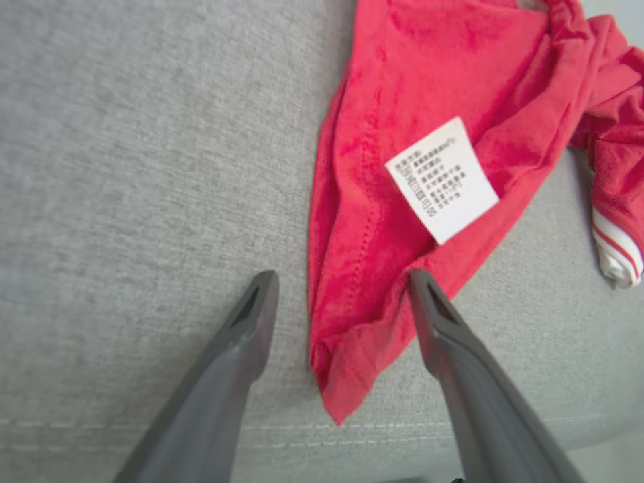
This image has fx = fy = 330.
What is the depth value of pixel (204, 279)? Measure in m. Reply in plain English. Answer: Pixel (204, 279) sits 0.093 m from the camera.
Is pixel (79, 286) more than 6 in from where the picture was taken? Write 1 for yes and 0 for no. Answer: 0
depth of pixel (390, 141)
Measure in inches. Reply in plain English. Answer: The estimated depth of pixel (390, 141) from the camera is 5.2 in.
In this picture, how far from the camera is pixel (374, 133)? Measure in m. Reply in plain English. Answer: Seen from the camera, pixel (374, 133) lies at a depth of 0.129 m.
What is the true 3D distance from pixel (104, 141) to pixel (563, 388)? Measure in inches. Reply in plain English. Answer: The real-world distance between pixel (104, 141) and pixel (563, 388) is approximately 9.8 in.
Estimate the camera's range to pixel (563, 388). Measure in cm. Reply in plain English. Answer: Pixel (563, 388) has a depth from the camera of 18.0 cm.
